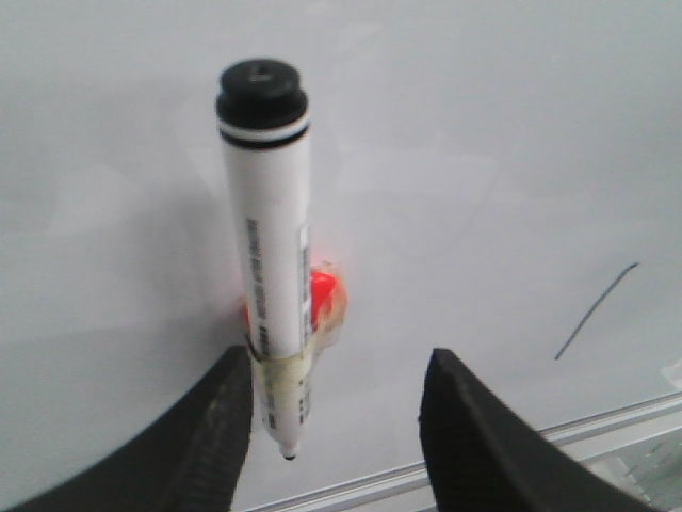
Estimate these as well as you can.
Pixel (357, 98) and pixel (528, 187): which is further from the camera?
Pixel (528, 187)
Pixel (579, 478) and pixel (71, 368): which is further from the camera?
Pixel (71, 368)
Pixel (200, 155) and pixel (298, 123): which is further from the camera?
Pixel (200, 155)
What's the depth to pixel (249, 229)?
10 cm
